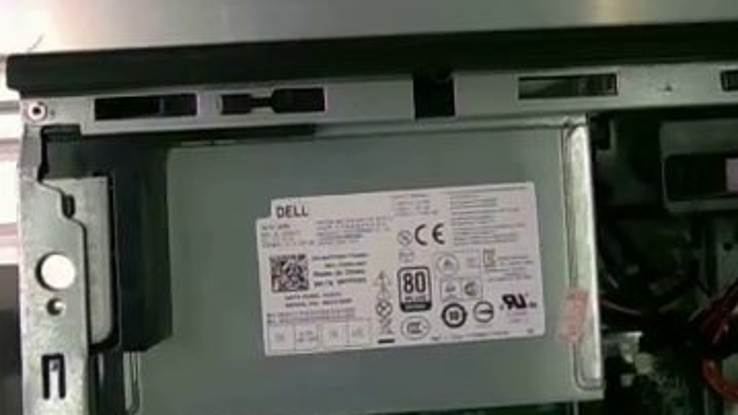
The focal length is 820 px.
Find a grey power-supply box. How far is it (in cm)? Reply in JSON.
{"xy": [408, 270], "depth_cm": 22.3}
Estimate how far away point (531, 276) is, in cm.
22.4
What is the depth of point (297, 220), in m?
0.222
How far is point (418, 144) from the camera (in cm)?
22.3
